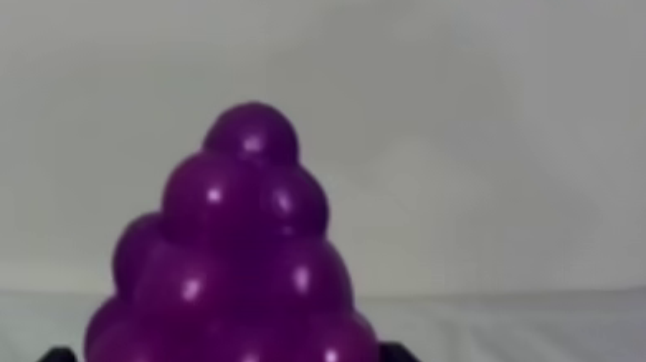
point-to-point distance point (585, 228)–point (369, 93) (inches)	9.8
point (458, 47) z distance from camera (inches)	16.2
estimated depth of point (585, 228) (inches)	20.8
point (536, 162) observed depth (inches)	18.7
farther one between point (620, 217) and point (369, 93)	point (620, 217)
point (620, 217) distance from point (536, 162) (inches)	4.9
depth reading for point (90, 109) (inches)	15.2
